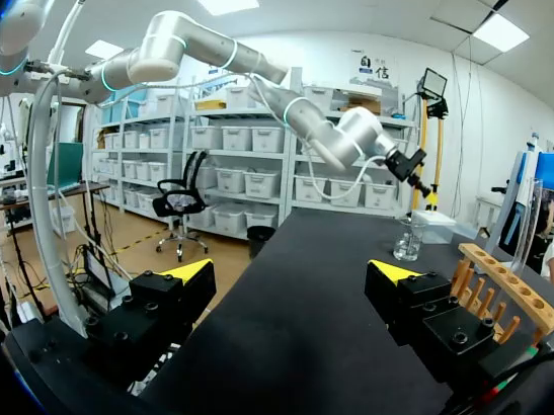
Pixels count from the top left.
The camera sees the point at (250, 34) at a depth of 216 cm.
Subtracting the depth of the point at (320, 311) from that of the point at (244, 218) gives 192 cm.
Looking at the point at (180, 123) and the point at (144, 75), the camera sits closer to the point at (144, 75).
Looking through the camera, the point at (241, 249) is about 210 cm away.
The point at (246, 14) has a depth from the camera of 172 cm.
